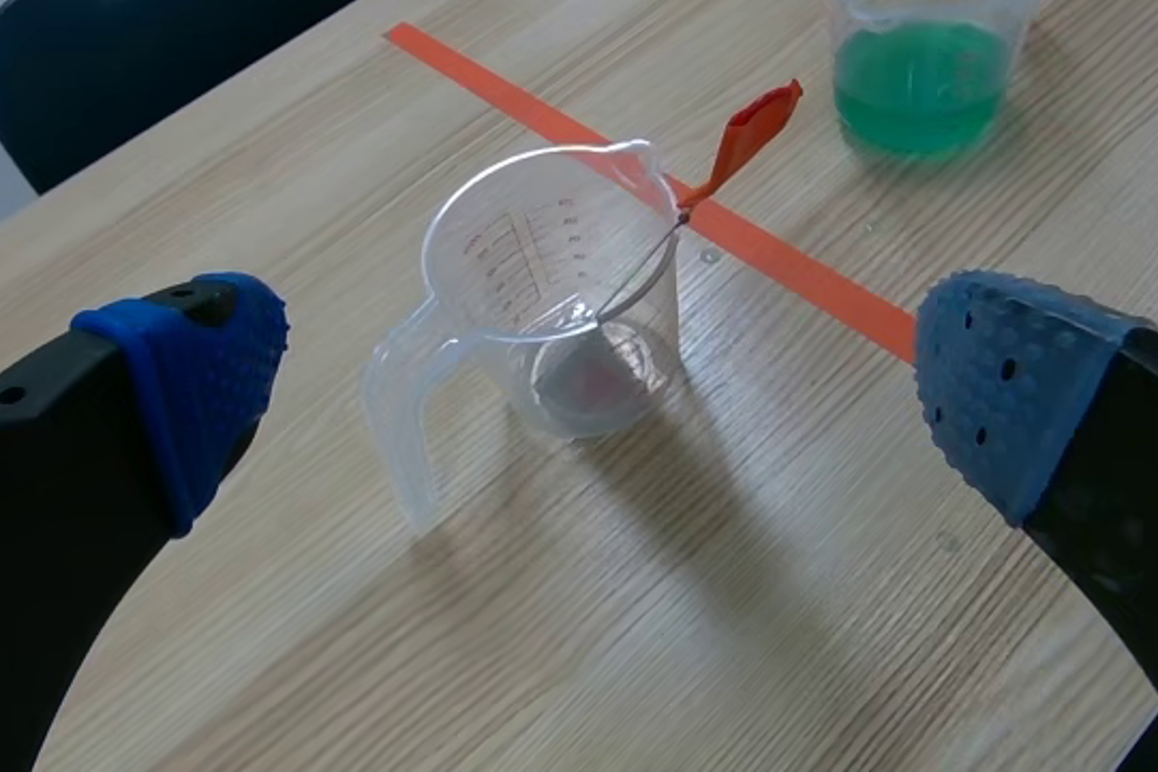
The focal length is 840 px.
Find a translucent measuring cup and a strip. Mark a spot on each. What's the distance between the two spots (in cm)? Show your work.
Translucent measuring cup: pixel (534, 242), depth ≈ 34.4 cm
Strip: pixel (790, 268), depth ≈ 36.2 cm
Gap in the image plane ≈ 11.1 cm
Depth gap = 36.2 - 34.4 = 1.8 cm
Distance = √(gap in the image plane² + depth gap²) = √(11.1² + 1.8²) = 11.2 cm
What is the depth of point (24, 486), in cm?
7.4
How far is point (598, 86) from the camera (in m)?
0.482
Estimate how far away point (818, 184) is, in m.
0.391
